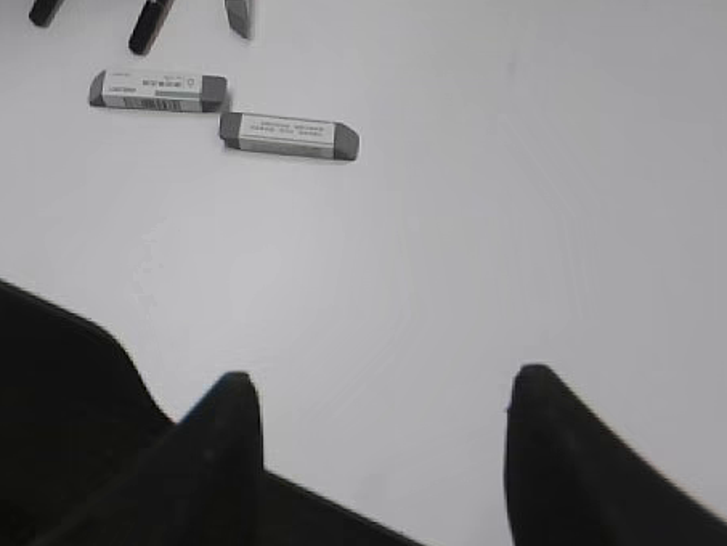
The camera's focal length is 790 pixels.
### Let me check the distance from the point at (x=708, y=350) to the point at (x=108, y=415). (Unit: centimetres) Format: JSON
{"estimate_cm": 83.2}

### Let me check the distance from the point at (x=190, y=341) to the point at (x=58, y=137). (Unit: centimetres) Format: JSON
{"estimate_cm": 12.0}

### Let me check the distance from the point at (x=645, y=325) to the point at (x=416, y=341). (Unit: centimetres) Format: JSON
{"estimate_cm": 10.2}

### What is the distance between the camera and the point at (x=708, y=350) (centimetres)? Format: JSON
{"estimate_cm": 34.0}

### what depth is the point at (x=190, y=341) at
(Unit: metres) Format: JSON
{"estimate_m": 0.334}

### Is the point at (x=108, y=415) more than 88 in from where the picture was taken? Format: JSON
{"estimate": false}

